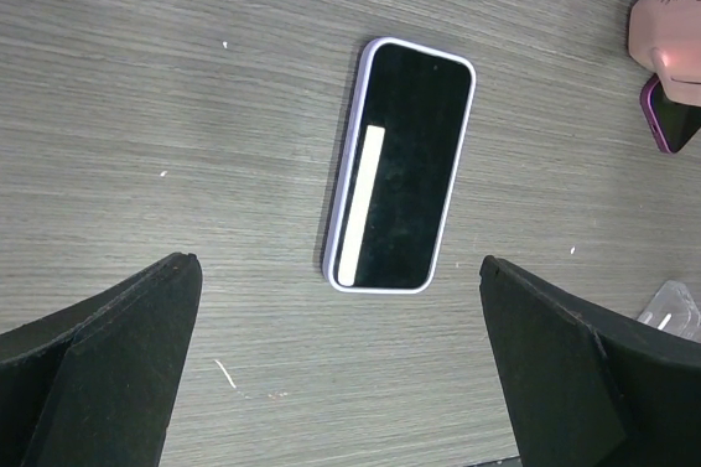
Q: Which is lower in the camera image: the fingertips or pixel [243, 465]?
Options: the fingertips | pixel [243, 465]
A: pixel [243, 465]
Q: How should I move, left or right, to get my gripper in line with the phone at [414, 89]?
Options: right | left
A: right
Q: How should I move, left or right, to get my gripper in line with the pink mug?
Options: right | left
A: right
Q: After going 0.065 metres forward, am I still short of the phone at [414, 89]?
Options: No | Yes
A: Yes
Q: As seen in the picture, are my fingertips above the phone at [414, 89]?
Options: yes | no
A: no
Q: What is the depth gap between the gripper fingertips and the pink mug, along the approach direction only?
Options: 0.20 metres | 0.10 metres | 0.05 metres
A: 0.20 metres
